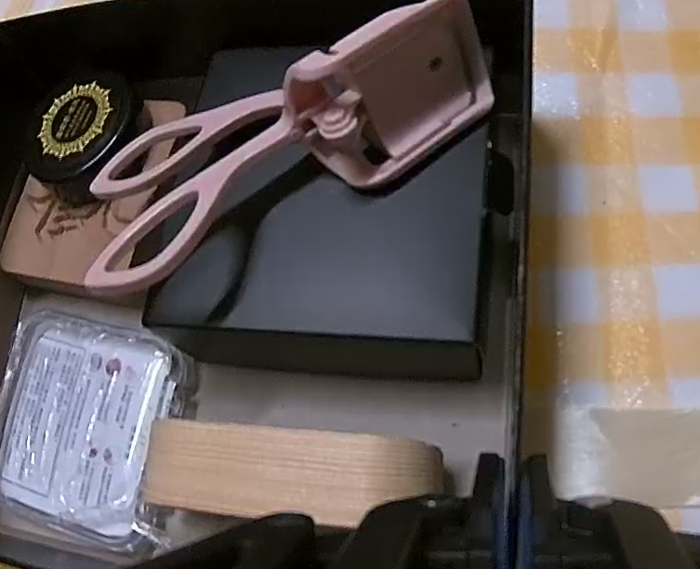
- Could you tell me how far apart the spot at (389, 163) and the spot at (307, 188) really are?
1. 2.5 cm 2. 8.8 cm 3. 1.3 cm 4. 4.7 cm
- 1
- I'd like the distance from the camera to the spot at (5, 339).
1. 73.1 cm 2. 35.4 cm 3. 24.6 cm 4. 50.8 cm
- 3
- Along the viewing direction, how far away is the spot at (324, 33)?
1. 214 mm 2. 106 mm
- 1
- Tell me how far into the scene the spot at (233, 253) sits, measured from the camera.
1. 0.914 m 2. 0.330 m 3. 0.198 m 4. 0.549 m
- 3
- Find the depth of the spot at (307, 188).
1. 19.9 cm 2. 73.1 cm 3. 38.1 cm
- 1
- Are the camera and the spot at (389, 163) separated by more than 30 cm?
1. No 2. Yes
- 1
